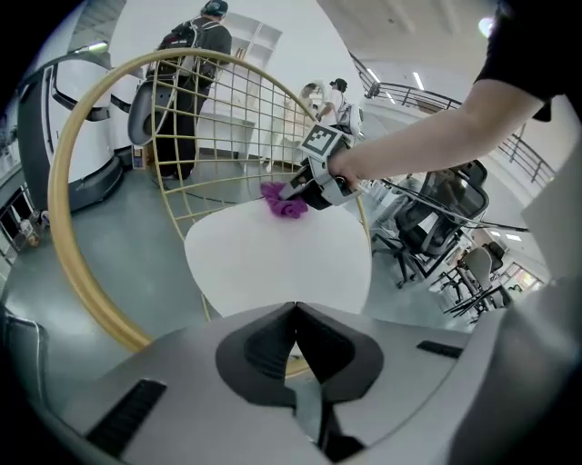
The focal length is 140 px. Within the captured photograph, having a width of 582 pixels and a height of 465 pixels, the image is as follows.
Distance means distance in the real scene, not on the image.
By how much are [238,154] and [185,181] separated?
1071mm

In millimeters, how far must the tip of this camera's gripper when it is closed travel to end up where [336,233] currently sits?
237

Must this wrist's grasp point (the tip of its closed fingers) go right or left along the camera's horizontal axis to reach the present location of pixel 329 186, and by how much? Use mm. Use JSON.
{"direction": "right", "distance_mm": 59}

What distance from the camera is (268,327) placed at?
71 mm

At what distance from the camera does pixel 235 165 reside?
1640 mm

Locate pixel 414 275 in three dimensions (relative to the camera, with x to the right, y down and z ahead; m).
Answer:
(1.306, 0.446, 1.183)

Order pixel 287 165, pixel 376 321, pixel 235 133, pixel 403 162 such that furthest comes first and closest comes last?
1. pixel 287 165
2. pixel 235 133
3. pixel 403 162
4. pixel 376 321

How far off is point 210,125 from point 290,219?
210.1cm

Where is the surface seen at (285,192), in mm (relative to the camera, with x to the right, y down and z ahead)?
(-20, -93, 296)

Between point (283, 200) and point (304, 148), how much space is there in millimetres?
121

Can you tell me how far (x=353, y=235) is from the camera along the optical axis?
0.339 metres

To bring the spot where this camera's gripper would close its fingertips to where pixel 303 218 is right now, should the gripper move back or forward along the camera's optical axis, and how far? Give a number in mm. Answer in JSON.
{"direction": "forward", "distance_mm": 210}

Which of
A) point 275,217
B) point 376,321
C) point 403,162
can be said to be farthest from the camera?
point 275,217

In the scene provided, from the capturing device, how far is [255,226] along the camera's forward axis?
251 millimetres

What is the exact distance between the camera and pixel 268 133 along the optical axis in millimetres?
1811

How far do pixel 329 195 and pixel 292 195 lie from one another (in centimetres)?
8.3

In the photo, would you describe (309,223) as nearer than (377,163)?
No

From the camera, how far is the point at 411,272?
1.242 m

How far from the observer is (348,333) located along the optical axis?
2.54 inches

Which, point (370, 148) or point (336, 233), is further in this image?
point (336, 233)

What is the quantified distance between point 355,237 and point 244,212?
0.272 m

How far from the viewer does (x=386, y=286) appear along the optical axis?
0.992m

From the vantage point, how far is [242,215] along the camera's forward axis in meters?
0.255

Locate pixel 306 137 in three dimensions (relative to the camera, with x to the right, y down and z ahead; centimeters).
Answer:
(2.2, -18.2, 22.6)

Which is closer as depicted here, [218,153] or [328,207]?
[328,207]

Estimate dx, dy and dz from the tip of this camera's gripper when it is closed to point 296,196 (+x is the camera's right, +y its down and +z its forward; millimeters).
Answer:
(-1, -140, 196)

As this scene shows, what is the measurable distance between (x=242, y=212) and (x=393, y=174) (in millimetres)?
280
